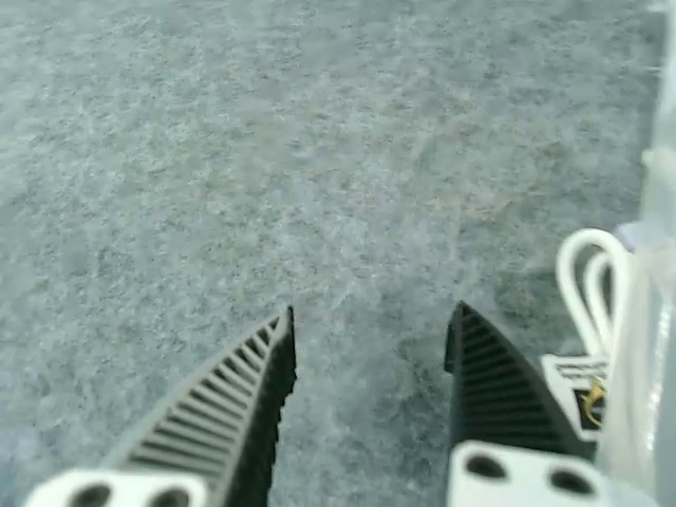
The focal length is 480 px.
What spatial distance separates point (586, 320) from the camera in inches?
6.39

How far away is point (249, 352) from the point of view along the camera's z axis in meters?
0.111

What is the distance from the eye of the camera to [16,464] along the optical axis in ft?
0.587

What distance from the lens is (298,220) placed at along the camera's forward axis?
8.34 inches

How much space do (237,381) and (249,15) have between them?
0.242m

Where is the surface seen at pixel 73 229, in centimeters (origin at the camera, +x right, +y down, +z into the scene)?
(-12.3, -1.2, 22.3)

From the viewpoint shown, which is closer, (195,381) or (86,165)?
(195,381)

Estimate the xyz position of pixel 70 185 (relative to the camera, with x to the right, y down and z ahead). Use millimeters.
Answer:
(-131, -35, 235)

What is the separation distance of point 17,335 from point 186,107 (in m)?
0.133

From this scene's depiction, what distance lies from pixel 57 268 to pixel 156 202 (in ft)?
0.170

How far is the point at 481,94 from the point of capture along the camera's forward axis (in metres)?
0.215

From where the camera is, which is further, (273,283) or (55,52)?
(55,52)

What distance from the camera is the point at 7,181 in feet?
0.782

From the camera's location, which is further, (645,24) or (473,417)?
(645,24)

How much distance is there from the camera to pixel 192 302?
7.99 inches

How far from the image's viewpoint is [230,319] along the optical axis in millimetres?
198

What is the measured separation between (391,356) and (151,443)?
101 mm

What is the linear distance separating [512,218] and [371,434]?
0.099 metres

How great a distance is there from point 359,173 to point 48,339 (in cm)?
14.9

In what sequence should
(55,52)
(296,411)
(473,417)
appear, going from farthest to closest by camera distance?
(55,52), (296,411), (473,417)

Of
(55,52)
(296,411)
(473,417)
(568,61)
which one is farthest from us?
(55,52)

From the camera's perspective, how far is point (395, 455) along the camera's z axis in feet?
0.520

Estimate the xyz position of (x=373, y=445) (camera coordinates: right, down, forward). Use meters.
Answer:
(0.012, 0.063, 0.160)
